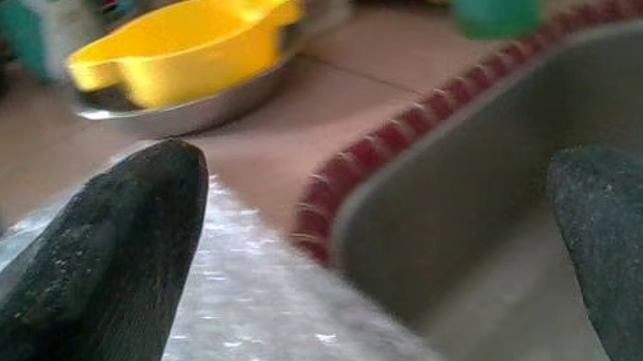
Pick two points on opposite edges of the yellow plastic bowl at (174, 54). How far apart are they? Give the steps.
Actual size ≈ 13.9 cm
Endpoints: (75, 83), (301, 18)
Size in pixels = √((301 - 75)² + (83 - 18)²) = 235 px
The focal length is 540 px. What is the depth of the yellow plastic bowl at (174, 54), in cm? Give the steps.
Depth = focal length × actual size / size in pixels = 540 × 13.9 / 235 = 31.9 cm
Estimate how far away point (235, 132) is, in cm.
33.0
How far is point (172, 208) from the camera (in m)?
0.082
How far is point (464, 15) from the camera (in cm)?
36.6
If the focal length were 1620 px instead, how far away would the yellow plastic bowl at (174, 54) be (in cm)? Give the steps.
Depth = focal length × actual size / size in pixels = 1620 × 13.9 / 235 = 95.8 cm
